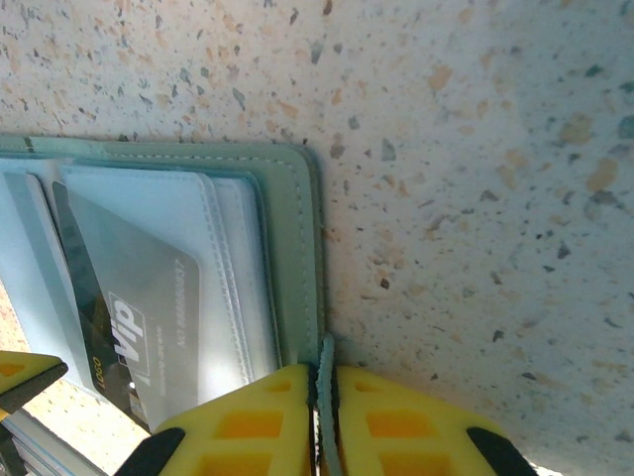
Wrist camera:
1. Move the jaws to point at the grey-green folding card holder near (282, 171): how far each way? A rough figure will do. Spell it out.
zero inches to the left, two inches up
